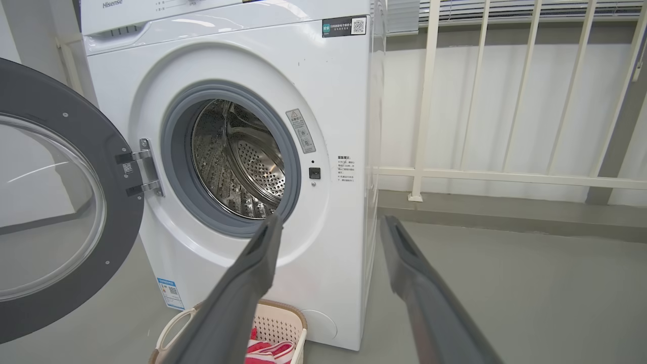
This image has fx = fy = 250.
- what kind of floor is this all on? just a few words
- a smooth grey floor
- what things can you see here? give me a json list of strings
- ["washing machine", "laundry basket", "red and white cloth", "white railing", "window blinds", "gripper fingers"]
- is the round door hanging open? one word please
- yes
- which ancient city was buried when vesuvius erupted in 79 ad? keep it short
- pompeii
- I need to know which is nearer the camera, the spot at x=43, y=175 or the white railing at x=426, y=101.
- The spot at x=43, y=175.
